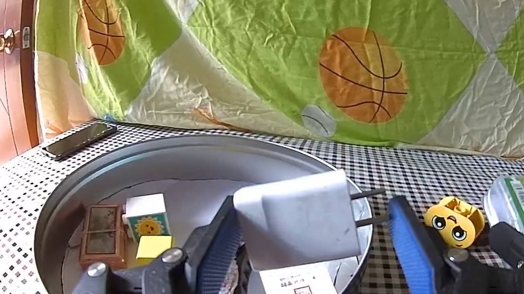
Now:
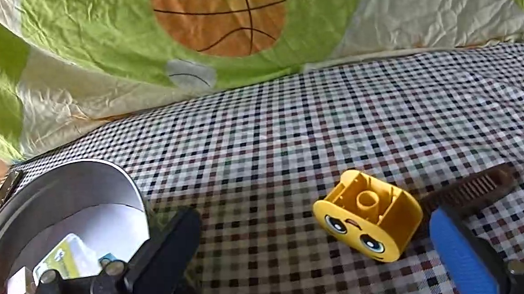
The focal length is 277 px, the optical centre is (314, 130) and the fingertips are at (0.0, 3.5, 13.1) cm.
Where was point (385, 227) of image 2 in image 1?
[472, 221]
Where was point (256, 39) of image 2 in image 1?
[379, 113]
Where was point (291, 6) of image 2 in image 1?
[408, 99]
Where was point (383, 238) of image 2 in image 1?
[469, 228]
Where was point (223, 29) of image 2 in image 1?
[361, 98]
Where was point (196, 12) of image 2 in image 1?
[348, 78]
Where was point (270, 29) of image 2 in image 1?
[390, 109]
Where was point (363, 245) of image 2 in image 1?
[452, 235]
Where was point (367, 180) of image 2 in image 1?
[458, 202]
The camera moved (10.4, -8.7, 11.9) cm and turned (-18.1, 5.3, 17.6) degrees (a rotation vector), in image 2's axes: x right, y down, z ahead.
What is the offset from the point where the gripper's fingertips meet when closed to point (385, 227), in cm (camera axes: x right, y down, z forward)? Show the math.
In image 1: (472, 221)
Lens distortion: noticeable, but triangulation still works here
Corrected for the turn = (472, 221) rotated by (18.1, -5.3, -17.6) degrees = (442, 86)
Parallax in y = 86 - 227 = -141 px
Pixels from centre = 86 - 130 = -44 px
Depth = (focal length * move down - pixels from centre * move ahead) / parallax = (277 * (-8.7) - (-44) * 11.9) / (-141) = (-2409.9 - (-523.6)) / (-141) = -1886.3 / (-141) = 13.4 cm
Right of the camera ~ 3.7 cm
Down from the camera ~ 5.1 cm
Offset = (right, down, depth) - fingertips = (3.7, 5.1, 13.4) - (0.0, 3.5, 13.1) = (3.7, 1.6, 0.3) cm
Would closing now pinch that exact spot? maybe
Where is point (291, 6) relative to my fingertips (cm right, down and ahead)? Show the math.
In image 1: (408, 99)
Lens distortion: too large to triangulate
Depth ~ 30.5 cm
Right of the camera ~ -2.8 cm
Down from the camera ~ -14.7 cm
Offset = (right, down, depth) - fingertips = (-2.8, -14.7, 30.5) - (0.0, 3.5, 13.1) = (-2.8, -18.2, 17.4) cm
Would closing now pinch that exact spot? no
